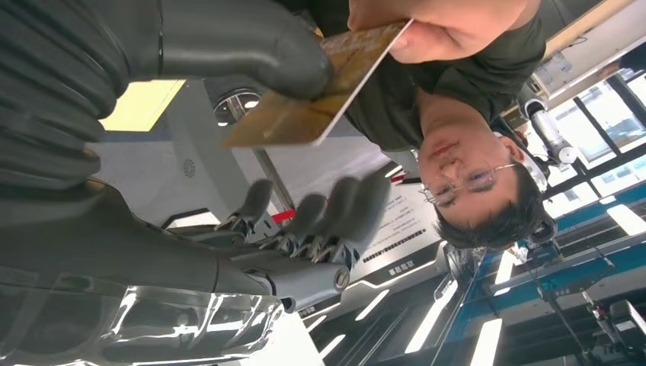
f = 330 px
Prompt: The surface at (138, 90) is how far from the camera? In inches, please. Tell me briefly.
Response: Roughly 23.7 inches from the viewpoint.

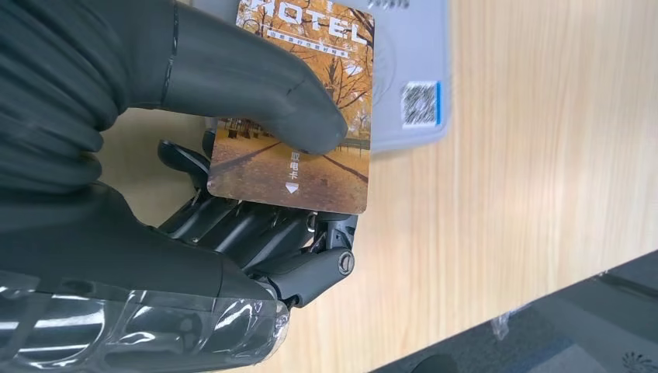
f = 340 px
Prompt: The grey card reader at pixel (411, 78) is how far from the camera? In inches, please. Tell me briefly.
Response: Roughly 6.8 inches from the viewpoint.

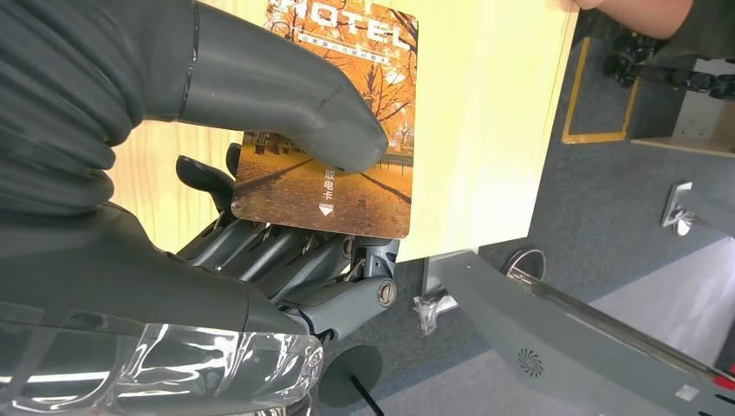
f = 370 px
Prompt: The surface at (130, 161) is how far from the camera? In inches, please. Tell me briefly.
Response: Roughly 9.6 inches from the viewpoint.

